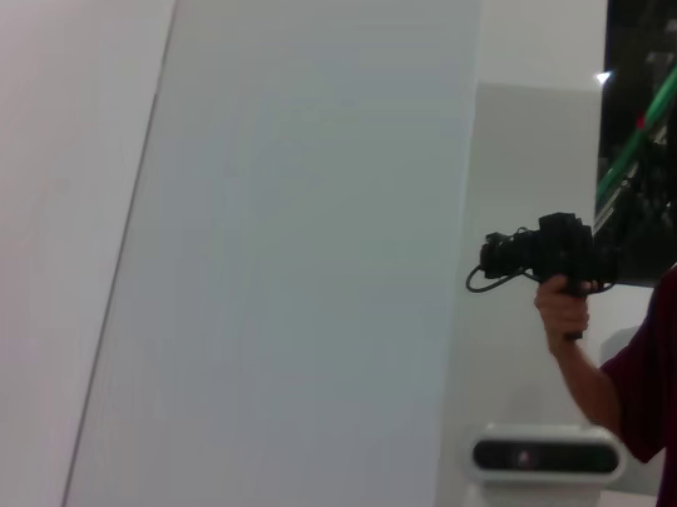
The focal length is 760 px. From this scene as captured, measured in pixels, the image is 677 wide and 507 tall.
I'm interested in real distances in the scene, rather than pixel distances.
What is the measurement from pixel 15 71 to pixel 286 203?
0.341 meters

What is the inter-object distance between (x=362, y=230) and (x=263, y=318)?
0.155 metres

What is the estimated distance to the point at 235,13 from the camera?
976 millimetres

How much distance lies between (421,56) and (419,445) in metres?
0.473

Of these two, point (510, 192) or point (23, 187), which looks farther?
point (510, 192)

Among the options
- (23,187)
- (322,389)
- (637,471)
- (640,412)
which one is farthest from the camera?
(637,471)

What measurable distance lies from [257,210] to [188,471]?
0.304 metres

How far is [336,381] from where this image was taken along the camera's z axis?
0.865 meters

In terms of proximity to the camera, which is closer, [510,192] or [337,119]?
[337,119]

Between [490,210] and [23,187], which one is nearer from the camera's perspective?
[23,187]

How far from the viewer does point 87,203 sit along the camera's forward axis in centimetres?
81.3

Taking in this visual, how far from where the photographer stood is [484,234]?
1841mm

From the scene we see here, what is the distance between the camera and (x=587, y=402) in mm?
1107

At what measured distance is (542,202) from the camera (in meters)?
1.856

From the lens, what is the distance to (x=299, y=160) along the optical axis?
92.5 centimetres

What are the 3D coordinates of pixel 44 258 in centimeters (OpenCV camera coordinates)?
(-28.4, 0.5, 74.8)

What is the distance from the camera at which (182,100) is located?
0.945 m

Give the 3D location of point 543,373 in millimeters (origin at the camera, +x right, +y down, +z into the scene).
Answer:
(474, 279, 1768)

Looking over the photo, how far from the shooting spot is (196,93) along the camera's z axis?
94.7 centimetres

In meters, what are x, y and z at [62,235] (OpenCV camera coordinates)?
(-0.276, -0.018, 0.772)

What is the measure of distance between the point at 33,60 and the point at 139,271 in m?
0.283

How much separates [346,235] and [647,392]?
515mm

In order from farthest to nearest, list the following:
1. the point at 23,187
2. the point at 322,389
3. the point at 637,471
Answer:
1. the point at 637,471
2. the point at 322,389
3. the point at 23,187
